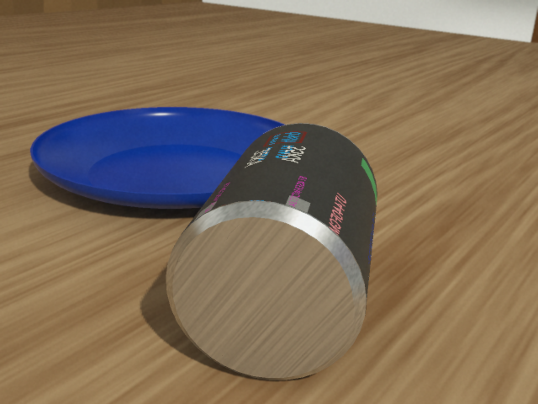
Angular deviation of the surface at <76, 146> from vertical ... 64 degrees
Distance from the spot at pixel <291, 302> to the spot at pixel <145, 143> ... 11.8 in
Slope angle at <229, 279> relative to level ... 90 degrees
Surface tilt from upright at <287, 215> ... 44 degrees
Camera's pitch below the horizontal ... 23 degrees
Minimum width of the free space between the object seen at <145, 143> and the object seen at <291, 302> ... 1.0 in
